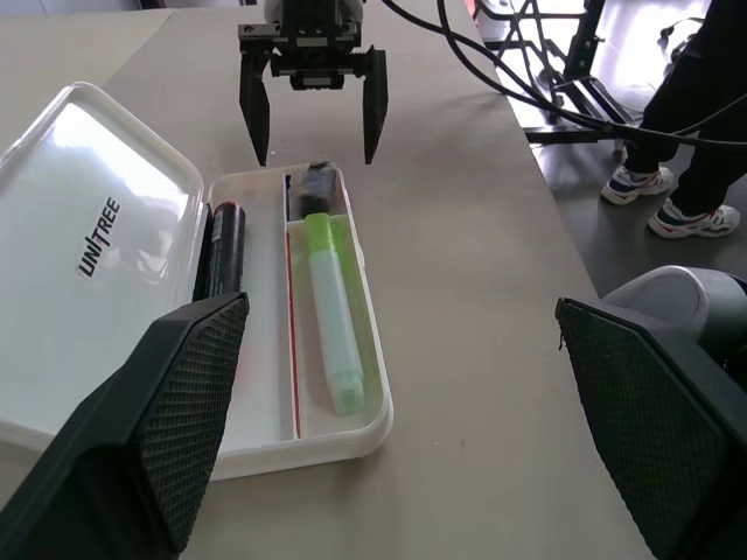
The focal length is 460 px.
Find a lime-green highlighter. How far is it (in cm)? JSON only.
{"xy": [343, 370], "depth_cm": 21.3}
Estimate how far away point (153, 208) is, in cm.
24.0
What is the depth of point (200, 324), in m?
0.077
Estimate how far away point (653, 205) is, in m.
1.428
